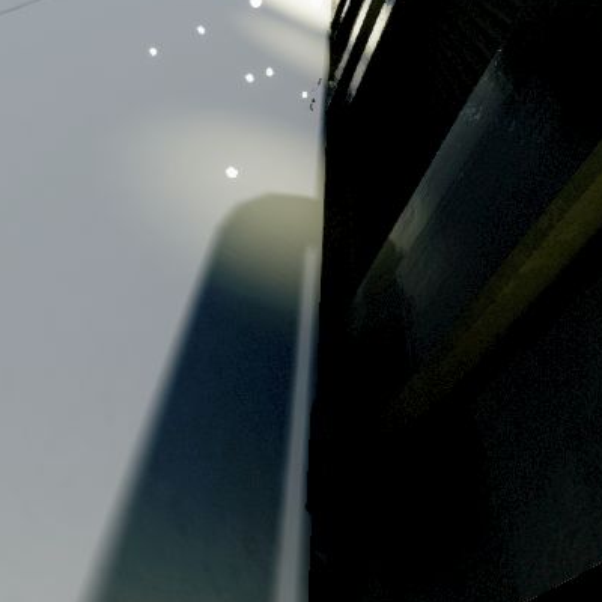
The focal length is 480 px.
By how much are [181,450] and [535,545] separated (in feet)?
7.86

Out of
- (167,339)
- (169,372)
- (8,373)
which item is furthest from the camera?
(167,339)

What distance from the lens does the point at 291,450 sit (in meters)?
3.63

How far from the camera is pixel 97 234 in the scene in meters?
4.63

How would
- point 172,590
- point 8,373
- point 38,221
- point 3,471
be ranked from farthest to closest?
1. point 38,221
2. point 8,373
3. point 3,471
4. point 172,590

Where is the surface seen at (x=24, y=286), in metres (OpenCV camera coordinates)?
(-2.12, -0.10, 3.88)

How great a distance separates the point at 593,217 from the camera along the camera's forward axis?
67.8 inches

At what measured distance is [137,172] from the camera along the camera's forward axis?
563 centimetres

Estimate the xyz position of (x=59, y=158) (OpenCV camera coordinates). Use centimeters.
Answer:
(-249, -147, 527)

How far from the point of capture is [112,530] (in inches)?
110

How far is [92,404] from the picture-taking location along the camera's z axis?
336 cm

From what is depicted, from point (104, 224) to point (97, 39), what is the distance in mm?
4832

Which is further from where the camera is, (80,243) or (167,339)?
(80,243)

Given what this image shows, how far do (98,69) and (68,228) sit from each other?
380 cm

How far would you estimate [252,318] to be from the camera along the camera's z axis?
4.53 metres

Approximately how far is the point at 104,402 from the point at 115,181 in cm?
284

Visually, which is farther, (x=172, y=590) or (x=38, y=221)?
(x=38, y=221)

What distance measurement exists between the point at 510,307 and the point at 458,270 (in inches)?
13.8

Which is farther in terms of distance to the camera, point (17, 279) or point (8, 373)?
point (17, 279)

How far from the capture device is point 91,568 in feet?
8.67

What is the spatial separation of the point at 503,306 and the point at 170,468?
2361 mm

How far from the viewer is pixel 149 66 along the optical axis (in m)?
7.97

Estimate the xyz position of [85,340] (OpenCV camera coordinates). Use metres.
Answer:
(-1.60, 0.31, 3.71)
